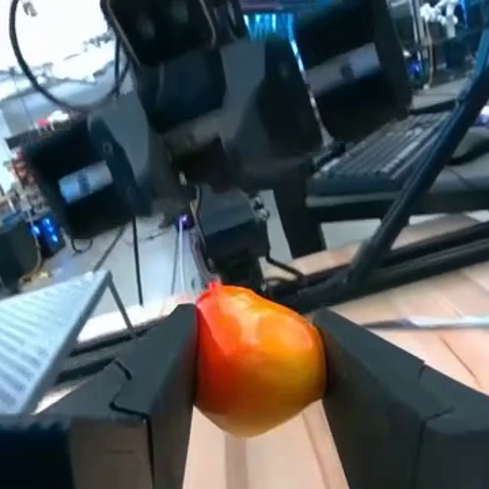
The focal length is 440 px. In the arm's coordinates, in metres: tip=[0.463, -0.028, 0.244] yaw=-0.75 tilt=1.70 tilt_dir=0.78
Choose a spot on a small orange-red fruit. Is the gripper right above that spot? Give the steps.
Small orange-red fruit: pixel (256, 356)
Where the gripper would land: below the image
Error right in the image ≈ -0.001 m
Error up in the image ≈ -0.021 m, ignoring height (the point only appears above the landing spot because of the viewpoint)
Image right, in the arm's axes = (cos(yaw), sin(yaw)) = (cos(-0.75), sin(-0.75)) = (0.732, -0.682)
Image up, in the arm's axes = (-sin(yaw), cos(yaw)) = (0.682, 0.732)
Move = error right × image right + error up × image up = -0.001 × (0.732, -0.682) + (-0.021) × (0.682, 0.732) = (-0.015, -0.015) m
New position = tip + move = (0.463, -0.028) + (-0.015, -0.015) = (0.448, -0.043) m
Length of the move = √((-0.015)² + (-0.015)²) = 0.021 m
Lined up (within 0.02 m)? 0.021 ≥ 0.02, so no
